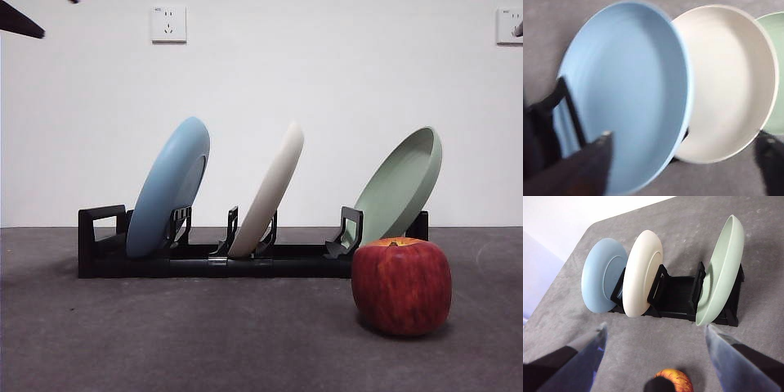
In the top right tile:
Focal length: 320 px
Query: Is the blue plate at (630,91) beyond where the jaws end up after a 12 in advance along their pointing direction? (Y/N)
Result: N
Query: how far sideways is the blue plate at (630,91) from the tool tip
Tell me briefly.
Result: 2.4 in to the left, roughly.
